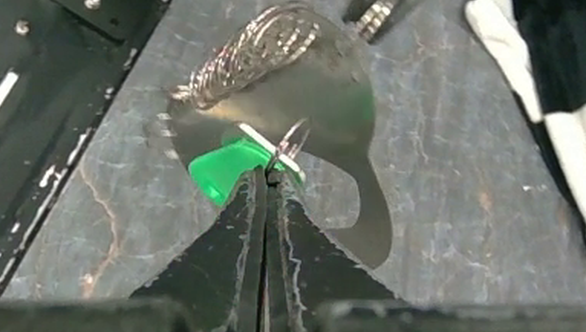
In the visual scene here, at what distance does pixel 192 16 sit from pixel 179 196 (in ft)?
0.47

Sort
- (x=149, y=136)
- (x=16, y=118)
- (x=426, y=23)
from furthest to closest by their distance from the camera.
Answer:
(x=426, y=23), (x=149, y=136), (x=16, y=118)

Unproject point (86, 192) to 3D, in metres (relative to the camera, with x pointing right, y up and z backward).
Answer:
(-0.140, -0.017, -0.447)

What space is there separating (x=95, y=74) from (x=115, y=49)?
0.03m

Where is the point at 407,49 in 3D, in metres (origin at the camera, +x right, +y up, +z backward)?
(0.105, 0.108, -0.607)

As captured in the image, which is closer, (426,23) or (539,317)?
(539,317)

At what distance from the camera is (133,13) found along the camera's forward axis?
0.48 m

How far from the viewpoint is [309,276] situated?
8.8 centimetres

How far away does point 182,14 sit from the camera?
0.51 m

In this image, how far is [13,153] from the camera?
0.43 m

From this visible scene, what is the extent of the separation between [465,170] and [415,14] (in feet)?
0.50

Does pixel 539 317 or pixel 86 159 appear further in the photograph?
pixel 86 159

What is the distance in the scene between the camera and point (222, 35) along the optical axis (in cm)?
51.9

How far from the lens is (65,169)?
17.42 inches

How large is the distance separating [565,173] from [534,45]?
12.9 cm

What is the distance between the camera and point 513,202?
2.077 feet

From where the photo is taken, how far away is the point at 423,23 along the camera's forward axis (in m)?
0.62
